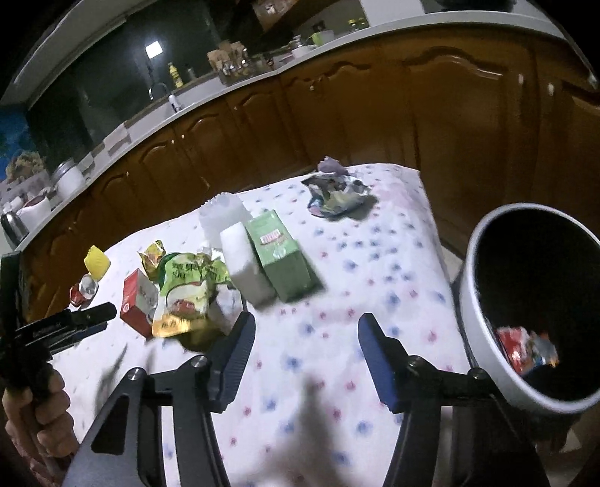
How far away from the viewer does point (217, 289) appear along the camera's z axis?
223 millimetres

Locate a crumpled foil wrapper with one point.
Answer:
(338,195)

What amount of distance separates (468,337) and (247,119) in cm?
147.0

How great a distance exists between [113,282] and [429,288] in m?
0.556

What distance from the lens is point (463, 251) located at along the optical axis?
2.173 ft

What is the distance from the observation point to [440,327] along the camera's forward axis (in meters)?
0.137

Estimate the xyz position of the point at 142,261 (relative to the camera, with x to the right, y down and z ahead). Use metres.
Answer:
(-0.239, 0.006, 0.280)

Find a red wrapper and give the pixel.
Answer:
(521, 348)

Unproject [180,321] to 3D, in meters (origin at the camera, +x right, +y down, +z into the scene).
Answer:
(-0.097, 0.050, 0.157)

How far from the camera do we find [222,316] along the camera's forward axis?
0.625ft

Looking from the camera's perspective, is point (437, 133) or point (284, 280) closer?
point (284, 280)

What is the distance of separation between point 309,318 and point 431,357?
99 millimetres

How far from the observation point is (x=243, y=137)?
49.23 inches

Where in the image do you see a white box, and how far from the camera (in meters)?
(244, 262), 0.188 meters

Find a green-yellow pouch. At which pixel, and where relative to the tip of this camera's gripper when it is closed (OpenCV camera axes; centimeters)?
[184, 296], offset (-11.1, -0.1, 6.0)

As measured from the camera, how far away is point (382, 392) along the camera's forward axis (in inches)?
2.92

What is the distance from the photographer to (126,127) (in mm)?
1207

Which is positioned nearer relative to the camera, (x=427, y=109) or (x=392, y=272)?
(x=392, y=272)

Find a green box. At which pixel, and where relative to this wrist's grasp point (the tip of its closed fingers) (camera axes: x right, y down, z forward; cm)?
(281, 255), offset (-1.9, -3.8, 5.3)

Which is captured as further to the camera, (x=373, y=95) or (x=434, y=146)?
(x=373, y=95)

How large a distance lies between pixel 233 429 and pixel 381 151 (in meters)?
0.922

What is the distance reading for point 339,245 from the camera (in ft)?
0.766

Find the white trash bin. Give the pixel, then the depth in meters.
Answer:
[484, 285], 0.131 meters
